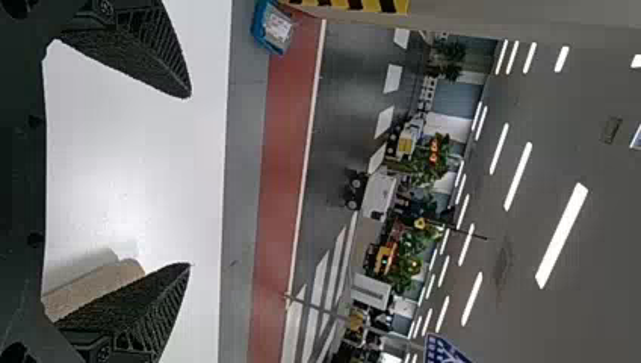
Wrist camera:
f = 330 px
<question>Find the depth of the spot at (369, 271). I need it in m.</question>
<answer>about 9.460 m</answer>
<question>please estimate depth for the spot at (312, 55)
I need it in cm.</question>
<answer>about 274.2 cm</answer>
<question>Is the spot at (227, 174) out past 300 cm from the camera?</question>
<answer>no</answer>
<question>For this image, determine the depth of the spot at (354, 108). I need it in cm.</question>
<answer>about 459.9 cm</answer>
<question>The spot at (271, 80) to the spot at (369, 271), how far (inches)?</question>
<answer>about 321.2 in</answer>
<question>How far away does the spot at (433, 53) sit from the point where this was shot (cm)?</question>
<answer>about 1370.4 cm</answer>
